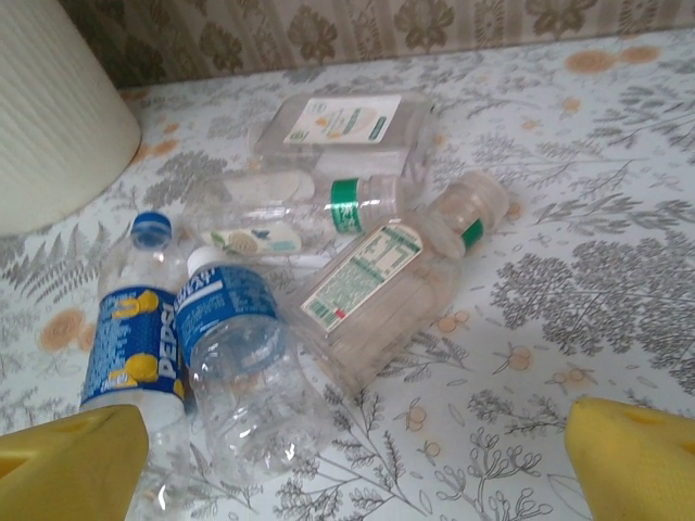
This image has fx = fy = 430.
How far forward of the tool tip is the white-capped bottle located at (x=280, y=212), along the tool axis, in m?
0.219 m
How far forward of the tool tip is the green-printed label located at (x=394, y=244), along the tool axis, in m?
0.155 m
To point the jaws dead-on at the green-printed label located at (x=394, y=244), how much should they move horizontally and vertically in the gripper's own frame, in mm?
Right by 25 mm, down by 23 mm
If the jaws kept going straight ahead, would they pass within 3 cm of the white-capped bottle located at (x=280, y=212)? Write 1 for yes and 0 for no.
0
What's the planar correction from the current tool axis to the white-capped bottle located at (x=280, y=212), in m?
Left by 0.049 m, down by 0.025 m
